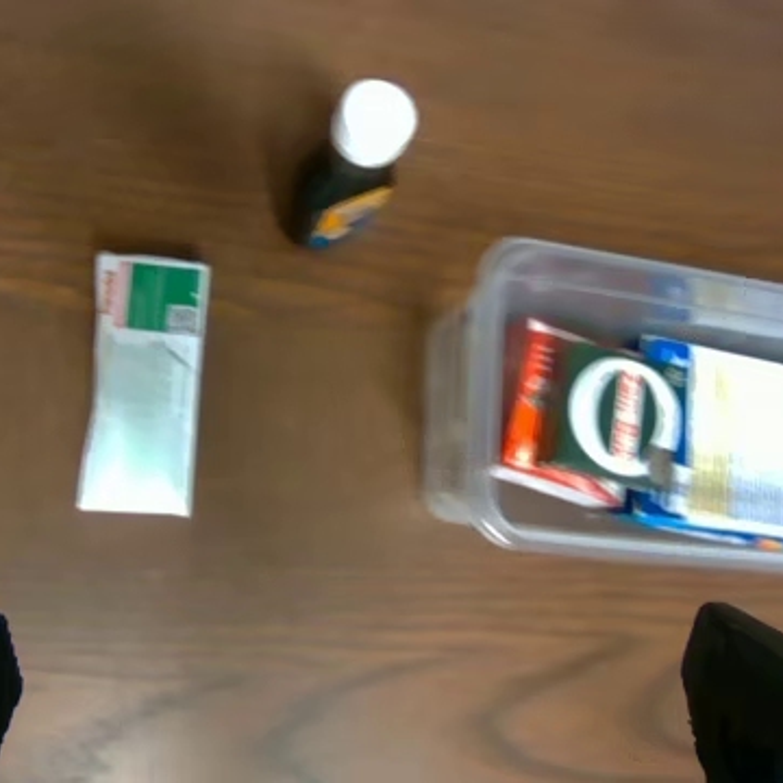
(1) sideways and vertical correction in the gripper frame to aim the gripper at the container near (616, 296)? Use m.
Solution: 0.142 metres right; 0.040 metres down.
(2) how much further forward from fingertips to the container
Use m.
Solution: 0.270 metres.
